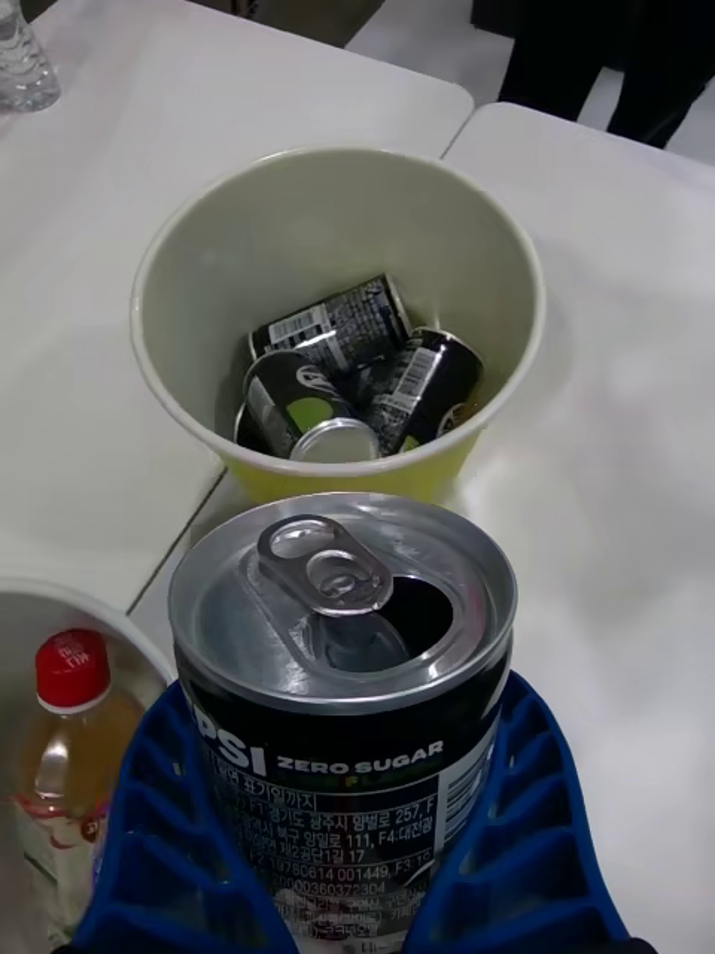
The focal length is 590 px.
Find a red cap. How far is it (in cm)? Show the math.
Position in the image: (70, 667)
Edges: (72, 629), (72, 707)
Size in pixels = 707 - 629 = 78 px
True size ~ 3.5 cm
Distance = focal length * true size / size in pixels = 590 * 3.5 / 78 = 26.5 cm
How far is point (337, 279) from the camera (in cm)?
40.5
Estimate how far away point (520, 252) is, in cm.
30.6
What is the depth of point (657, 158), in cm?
64.1
